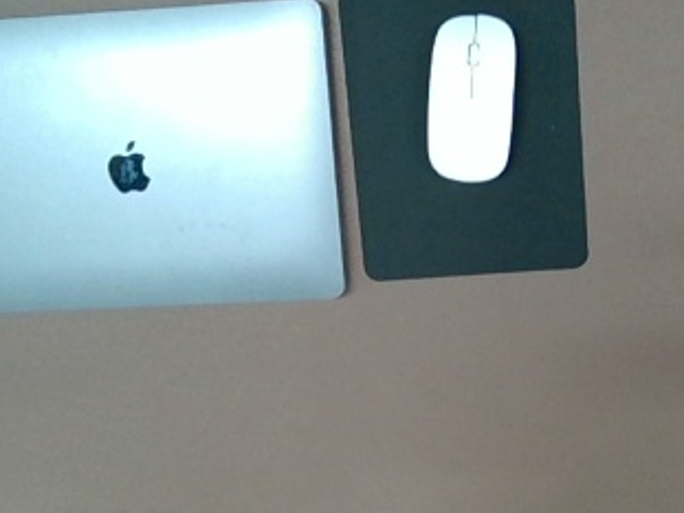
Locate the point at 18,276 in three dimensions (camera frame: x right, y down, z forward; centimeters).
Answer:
(-23.9, 1.6, 68.5)

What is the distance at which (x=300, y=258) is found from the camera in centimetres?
63.7

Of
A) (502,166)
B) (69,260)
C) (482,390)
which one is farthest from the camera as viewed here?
(69,260)

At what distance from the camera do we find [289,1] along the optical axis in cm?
60.6

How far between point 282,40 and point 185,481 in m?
0.345

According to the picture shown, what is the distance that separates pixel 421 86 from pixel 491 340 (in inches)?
7.50

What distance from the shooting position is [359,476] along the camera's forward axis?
0.662 metres

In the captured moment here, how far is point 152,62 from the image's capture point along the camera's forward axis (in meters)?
0.633

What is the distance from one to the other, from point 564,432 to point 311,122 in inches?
11.61

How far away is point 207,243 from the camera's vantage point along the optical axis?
0.649 m

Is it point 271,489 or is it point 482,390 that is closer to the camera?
point 482,390

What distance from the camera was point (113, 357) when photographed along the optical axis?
2.247ft

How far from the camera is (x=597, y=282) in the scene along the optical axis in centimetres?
60.3

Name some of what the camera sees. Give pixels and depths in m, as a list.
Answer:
- white oval mouse [476,95]: 0.582 m
- closed silver laptop [124,153]: 0.649 m

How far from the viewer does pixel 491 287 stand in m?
0.619

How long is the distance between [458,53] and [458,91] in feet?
0.083

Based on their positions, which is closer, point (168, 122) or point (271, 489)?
point (168, 122)

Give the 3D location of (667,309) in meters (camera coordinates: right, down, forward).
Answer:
(0.237, 0.038, 0.595)
